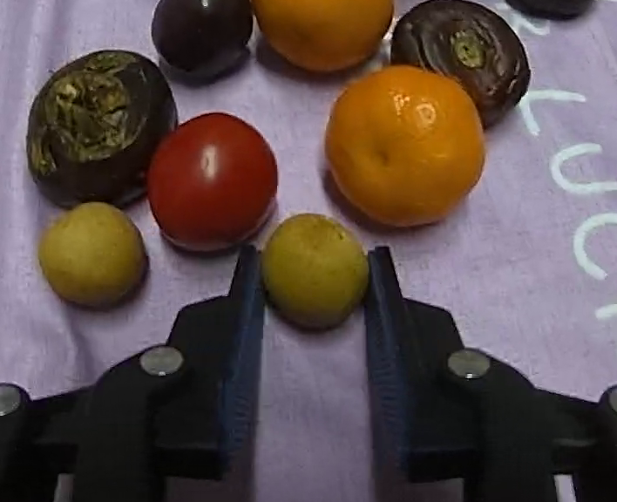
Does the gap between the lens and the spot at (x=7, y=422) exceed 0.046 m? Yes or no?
yes
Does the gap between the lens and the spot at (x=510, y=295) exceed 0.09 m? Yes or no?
yes
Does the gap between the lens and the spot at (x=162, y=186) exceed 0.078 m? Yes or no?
yes
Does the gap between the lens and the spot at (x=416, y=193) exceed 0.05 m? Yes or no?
yes
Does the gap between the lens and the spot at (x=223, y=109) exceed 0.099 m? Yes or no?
yes
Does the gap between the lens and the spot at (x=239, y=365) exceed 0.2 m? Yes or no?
no
